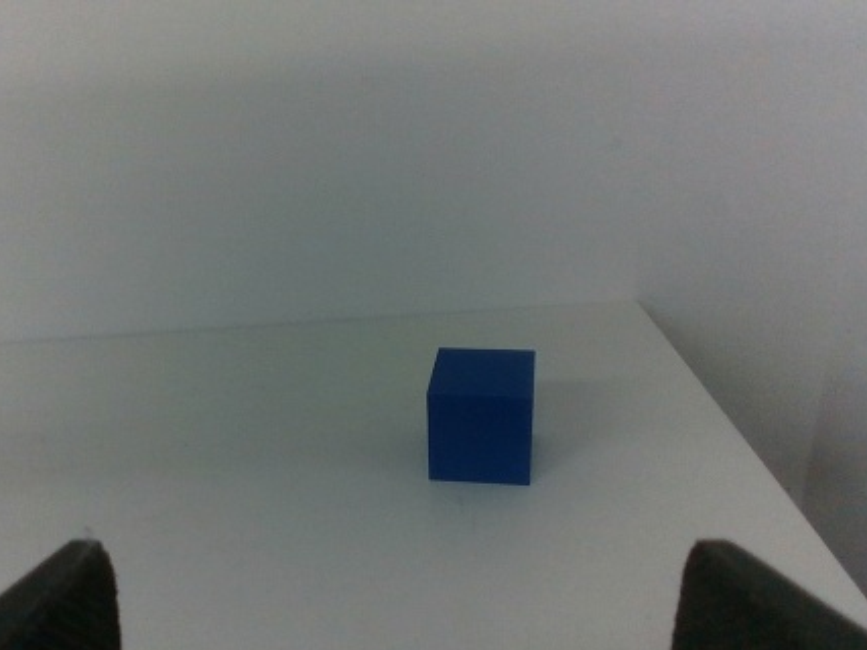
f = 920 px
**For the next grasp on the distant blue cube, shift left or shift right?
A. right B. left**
A.

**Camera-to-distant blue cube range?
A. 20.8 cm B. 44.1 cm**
B.

